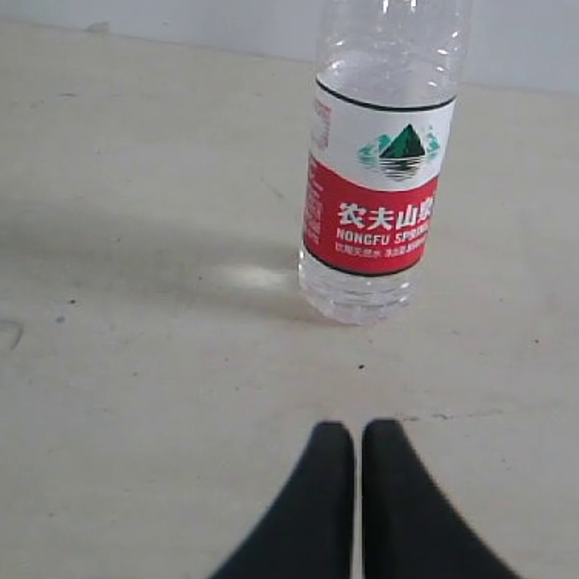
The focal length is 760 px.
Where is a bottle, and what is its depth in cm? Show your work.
Location: (394, 23)
Opposite edges: (312, 119), (449, 132)
Size in the image = sqrt((449 - 312)^2 + (132 - 119)^2) = 138 px
Actual size ≈ 6.3 cm
Distance from the camera = focal length * actual size / size in the image = 760 * 6.3 / 138 = 34.7 cm
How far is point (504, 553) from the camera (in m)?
0.300
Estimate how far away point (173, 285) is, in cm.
40.6
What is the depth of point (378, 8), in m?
0.317
